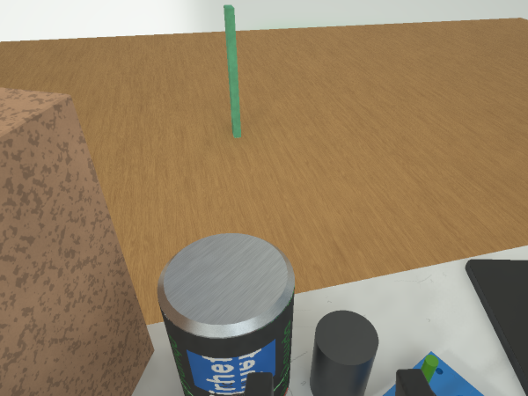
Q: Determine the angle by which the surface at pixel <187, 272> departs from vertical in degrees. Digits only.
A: 90
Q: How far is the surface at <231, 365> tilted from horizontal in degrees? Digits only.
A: 90
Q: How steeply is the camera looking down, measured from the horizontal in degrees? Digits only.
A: 36
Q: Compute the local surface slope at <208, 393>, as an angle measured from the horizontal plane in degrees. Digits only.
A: 90
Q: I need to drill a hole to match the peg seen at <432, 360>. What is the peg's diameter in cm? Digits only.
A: 0.7
